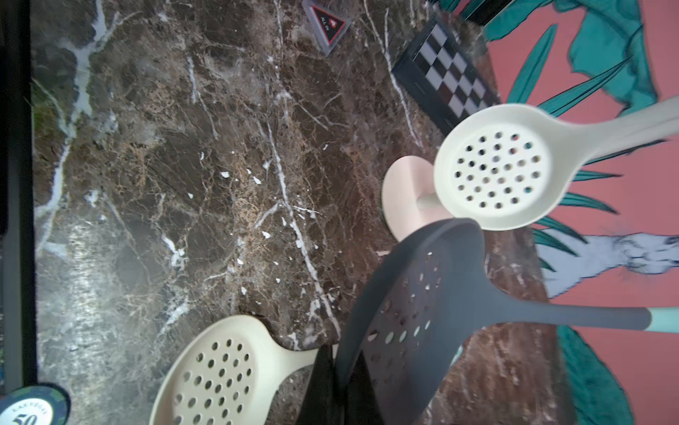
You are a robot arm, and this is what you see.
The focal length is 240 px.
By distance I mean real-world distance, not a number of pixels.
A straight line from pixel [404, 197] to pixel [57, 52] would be 0.367 meters long.
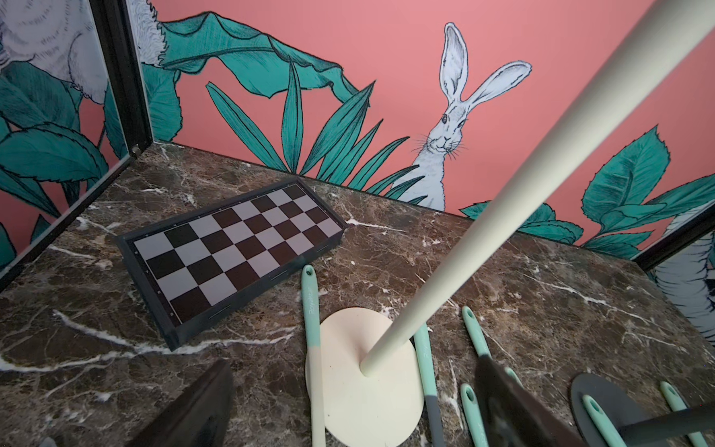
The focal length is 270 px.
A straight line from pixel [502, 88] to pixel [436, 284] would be 0.423 meters long.
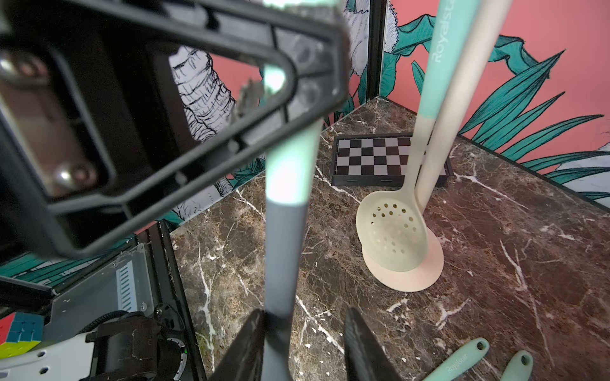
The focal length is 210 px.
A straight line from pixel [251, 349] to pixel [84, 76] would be 0.081 meters long.
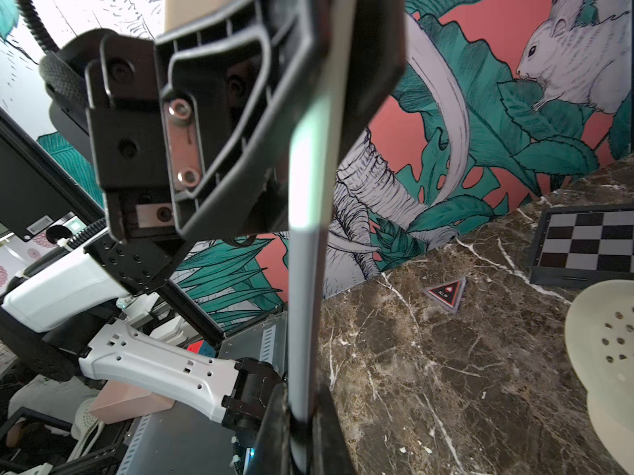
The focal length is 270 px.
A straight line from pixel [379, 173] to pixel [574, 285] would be 0.335 meters long.
